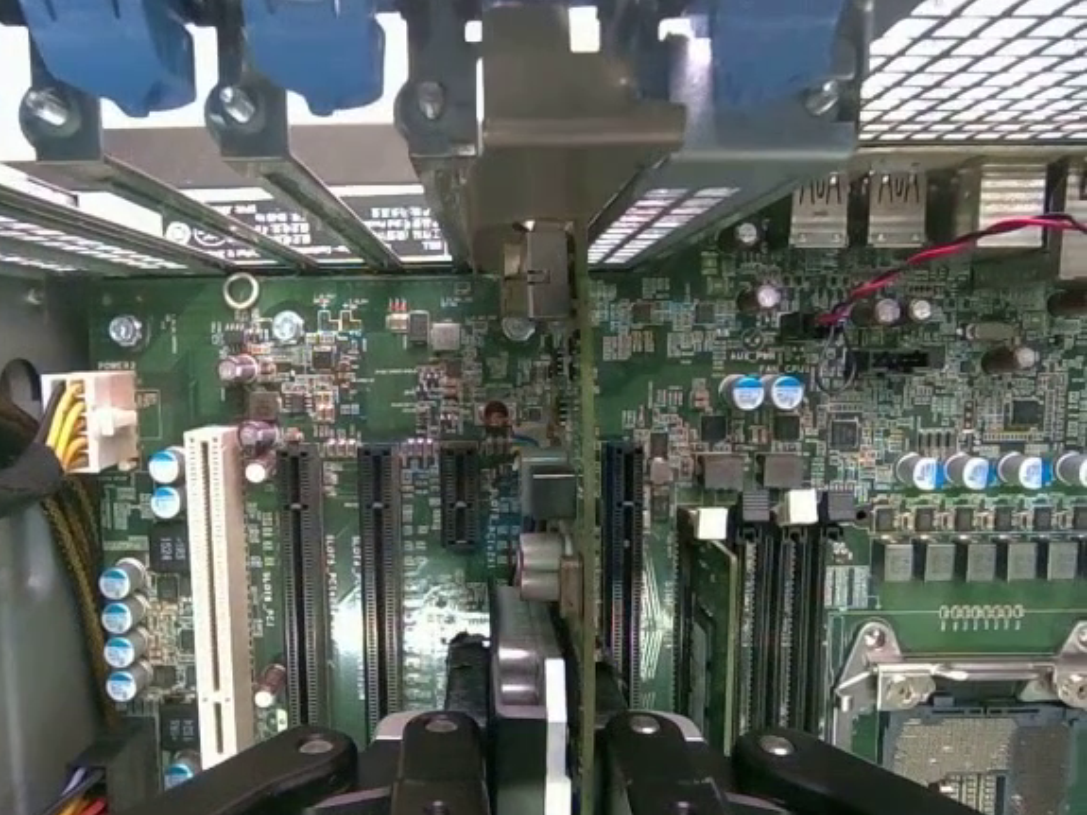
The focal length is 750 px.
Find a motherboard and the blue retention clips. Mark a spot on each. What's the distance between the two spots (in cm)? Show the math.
Motherboard: at (936, 437), depth: about 18.8 cm
Blue retention clips: at (314, 40), depth: about 6.8 cm
Gap in the image plane: about 13.7 cm
Depth gap = 18.8 - 6.8 = 12.0 cm
Total distance = sqrt(gap in the image plane^2 + depth gap^2) = sqrt(13.7^2 + 12.0^2) = 18.2 cm
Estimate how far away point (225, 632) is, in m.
0.183
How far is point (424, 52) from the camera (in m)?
0.077
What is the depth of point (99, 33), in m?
0.066
